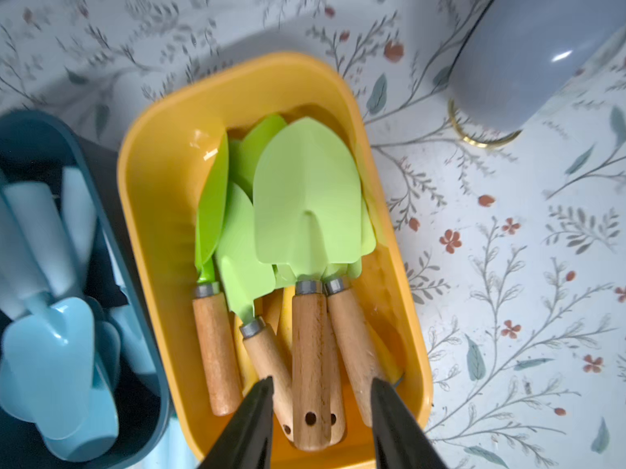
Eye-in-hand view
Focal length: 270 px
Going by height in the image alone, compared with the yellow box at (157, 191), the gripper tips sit lower.
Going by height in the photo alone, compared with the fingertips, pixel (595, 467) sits lower.
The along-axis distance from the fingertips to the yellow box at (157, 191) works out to 127 mm.
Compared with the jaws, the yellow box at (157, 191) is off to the left.
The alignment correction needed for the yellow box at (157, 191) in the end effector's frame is 121 mm left and 29 mm up.
